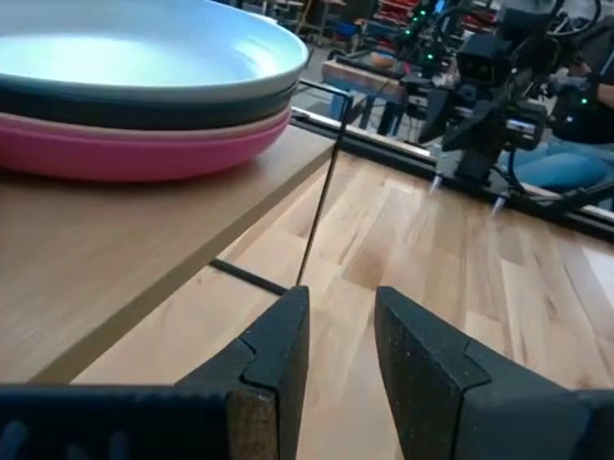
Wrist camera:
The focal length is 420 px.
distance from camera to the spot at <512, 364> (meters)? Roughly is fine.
I'd say 0.07 meters.
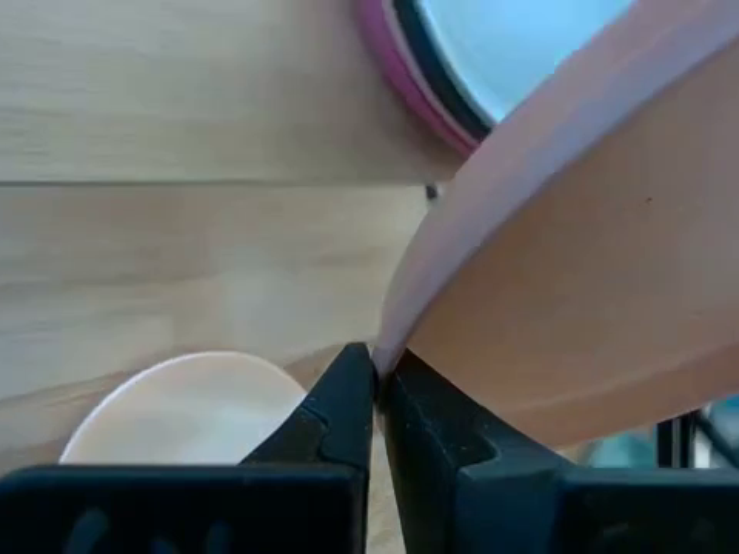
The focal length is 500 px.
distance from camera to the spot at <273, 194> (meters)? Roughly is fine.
I'd say 0.36 meters.
